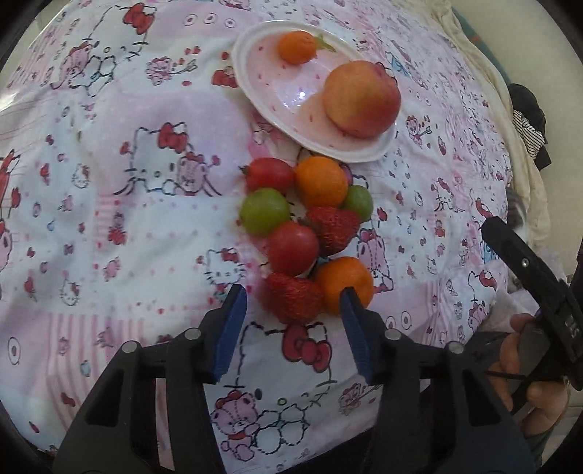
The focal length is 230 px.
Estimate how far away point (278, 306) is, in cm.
12.7
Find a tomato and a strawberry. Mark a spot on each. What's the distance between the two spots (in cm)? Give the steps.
Tomato: at (293, 248), depth ≈ 13.0 cm
Strawberry: at (293, 297), depth ≈ 12.5 cm
Difference in the image plane ≈ 2.8 cm
Depth difference = 13.0 − 12.5 = 0.5 cm
Straight-line distance = √(difference in the image plane² + depth difference²) = √(2.8² + 0.5²) = 2.8 cm
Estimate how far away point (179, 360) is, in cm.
6.1
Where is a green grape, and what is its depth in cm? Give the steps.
Position in the image: (263, 211)
Opposite edges: (243, 226), (283, 196)
Span in pixels = √((283 − 243)² + (226 − 196)²) = 50 px
Physical span ≈ 3.3 cm
Distance = focal length × physical span ÷ span in pixels = 230 × 3.3 ÷ 50 = 15.2 cm
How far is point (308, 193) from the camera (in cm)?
16.1
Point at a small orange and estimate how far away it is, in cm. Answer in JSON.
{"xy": [297, 47], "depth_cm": 17.4}
